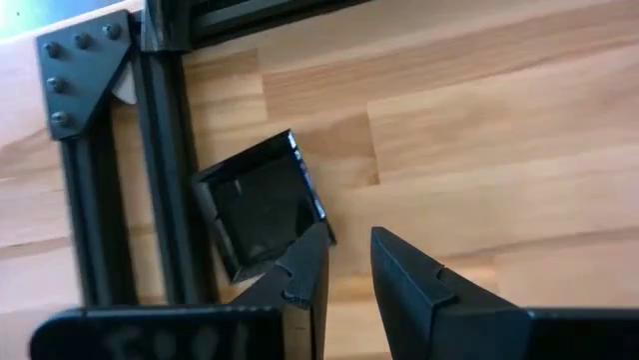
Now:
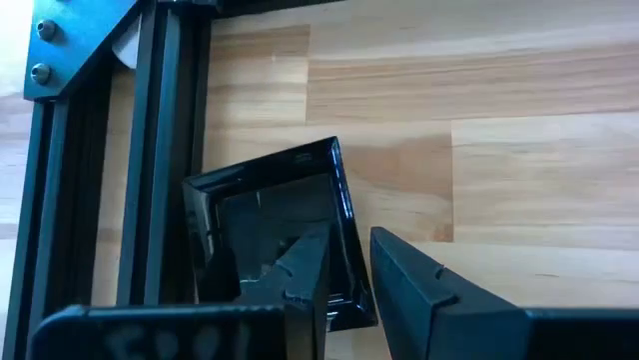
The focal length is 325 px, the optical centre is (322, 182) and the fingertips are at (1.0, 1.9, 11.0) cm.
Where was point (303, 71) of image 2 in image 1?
[258, 83]
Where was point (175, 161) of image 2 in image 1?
[180, 165]
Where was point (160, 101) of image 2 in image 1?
[160, 125]
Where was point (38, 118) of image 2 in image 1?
[66, 152]
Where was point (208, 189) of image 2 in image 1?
[207, 180]
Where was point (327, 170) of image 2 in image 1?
[289, 153]
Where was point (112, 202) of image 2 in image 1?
[135, 204]
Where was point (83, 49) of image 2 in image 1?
[91, 96]
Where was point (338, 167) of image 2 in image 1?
[296, 150]
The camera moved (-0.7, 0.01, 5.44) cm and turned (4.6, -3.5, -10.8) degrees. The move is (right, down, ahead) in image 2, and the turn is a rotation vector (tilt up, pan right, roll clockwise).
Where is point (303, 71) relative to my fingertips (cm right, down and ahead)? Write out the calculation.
Same point in image 1: (258, 83)
Lens distortion: small
With the camera's turn undone = (258, 83) rotated by (-4.6, 3.5, 10.8) degrees = (296, 103)
Parallax in y = 103 − 71 = 32 px
Pixels from centre = 103 − 182 = -79 px
Depth = (focal length × move down − pixels from centre × move ahead) / parallax = (325 × 0.01 − (-79) × 5.44) / 32 = (3.25 − (-429.76)) / 32 = 433.01 / 32 = 13.5 cm
Right of the camera = (x − centre x) × depth / focal length = (303 − 322) × 13.5 / 325 = -0.8 cm
Down from the camera = (y − centre y) × depth / focal length = (71 − 182) × 13.5 / 325 = -4.6 cm
Offset = (right, down, depth) − fingertips = (-0.8, -4.6, 13.5) − (1.0, 1.9, 11.0) = (-1.8, -6.5, 2.5) cm
Between the fingers? no
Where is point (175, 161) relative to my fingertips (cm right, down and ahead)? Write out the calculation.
Same point in image 1: (180, 165)
Lens distortion: small
With the camera's turn undone = (180, 165) rotated by (-4.6, 3.5, 10.8) degrees = (207, 167)
Parallax in x = 207 − 175 = 32 px
Pixels from centre = 207 − 322 = -115 px
Depth = (focal length × move right − pixels from centre × move ahead) / parallax = (325 × (-0.7) − (-115) × 5.44) / 32 = (-227.5 − (-625.6)) / 32 = 398.1 / 32 = 12.4 cm
Right of the camera = (x − centre x) × depth / focal length = (175 − 322) × 12.4 / 325 = -5.6 cm
Down from the camera = (y − centre y) × depth / focal length = (161 − 182) × 12.4 / 325 = -0.8 cm
Offset = (right, down, depth) − fingertips = (-5.6, -0.8, 12.4) − (1.0, 1.9, 11.0) = (-6.6, -2.7, 1.4) cm
Between the fingers? no
